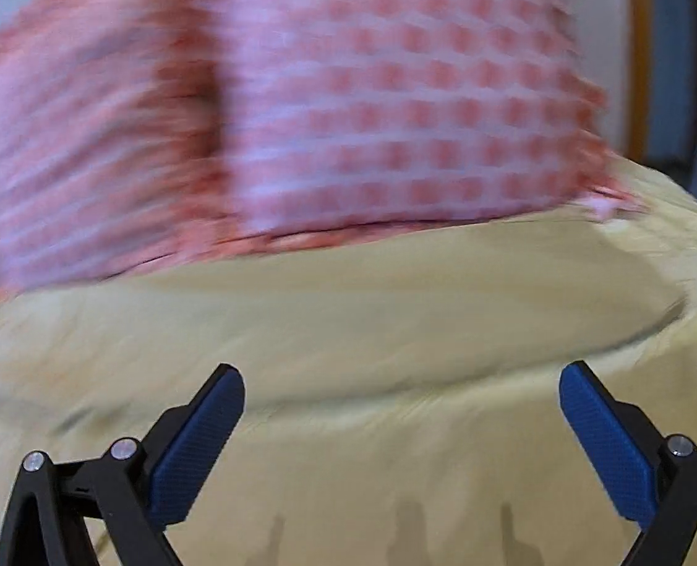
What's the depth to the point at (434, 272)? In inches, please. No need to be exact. 12in
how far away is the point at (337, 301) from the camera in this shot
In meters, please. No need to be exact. 0.29m
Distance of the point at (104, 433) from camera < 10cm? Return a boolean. false
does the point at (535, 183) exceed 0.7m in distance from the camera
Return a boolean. false
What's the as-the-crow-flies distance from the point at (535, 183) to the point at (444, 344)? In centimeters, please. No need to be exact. 20cm
